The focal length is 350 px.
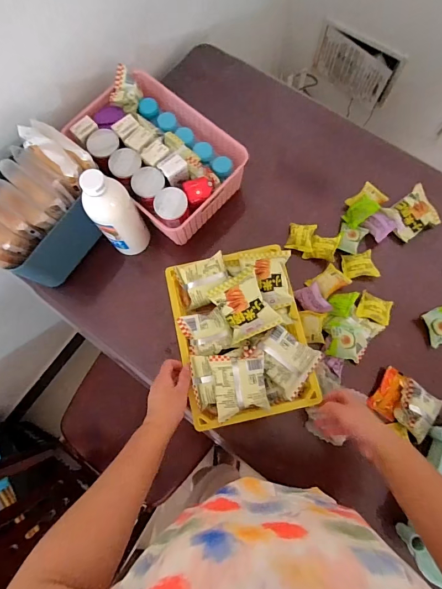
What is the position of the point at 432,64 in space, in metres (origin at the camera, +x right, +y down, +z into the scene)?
(0.708, -0.769, 1.152)

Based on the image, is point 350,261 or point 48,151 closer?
point 48,151

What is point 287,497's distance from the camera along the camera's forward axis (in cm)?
42.1

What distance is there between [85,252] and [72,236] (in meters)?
0.045

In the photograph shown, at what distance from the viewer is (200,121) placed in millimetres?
731

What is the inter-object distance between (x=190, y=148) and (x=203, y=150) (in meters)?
0.027

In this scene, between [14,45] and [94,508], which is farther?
[14,45]

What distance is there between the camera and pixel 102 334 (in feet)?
2.474

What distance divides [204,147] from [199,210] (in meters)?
0.148

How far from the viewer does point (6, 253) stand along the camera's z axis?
58.6 cm

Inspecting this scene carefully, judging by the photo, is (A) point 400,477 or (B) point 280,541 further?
(A) point 400,477

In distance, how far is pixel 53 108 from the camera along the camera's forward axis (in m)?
0.748

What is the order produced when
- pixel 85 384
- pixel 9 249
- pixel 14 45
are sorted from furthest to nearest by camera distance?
pixel 85 384 > pixel 14 45 > pixel 9 249

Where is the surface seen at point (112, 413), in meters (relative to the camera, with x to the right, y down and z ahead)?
(-0.323, 0.354, 1.029)

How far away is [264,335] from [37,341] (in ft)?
3.277

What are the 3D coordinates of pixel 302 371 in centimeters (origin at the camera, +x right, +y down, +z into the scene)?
(14.0, 13.2, 59.1)

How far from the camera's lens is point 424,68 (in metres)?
1.167

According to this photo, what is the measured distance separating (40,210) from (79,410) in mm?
644

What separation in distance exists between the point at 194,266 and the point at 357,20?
1168mm

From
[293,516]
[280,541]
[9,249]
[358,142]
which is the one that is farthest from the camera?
[358,142]

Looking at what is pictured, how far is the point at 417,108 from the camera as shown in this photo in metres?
1.247

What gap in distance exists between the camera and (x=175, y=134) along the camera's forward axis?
738mm

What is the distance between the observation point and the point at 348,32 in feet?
3.984
